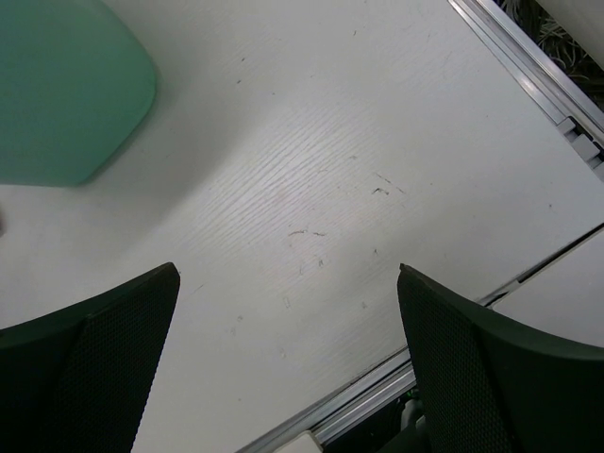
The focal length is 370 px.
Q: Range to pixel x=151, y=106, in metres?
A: Roughly 0.38 m.
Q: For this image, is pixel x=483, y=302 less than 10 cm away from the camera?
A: No
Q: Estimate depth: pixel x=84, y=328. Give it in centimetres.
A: Roughly 9 cm from the viewpoint.
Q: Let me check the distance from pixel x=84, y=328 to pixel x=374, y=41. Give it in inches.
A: About 13 in.
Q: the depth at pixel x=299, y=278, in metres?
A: Pixel x=299, y=278 sits about 0.35 m away.
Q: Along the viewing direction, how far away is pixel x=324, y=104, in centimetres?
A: Roughly 35 cm from the viewpoint.
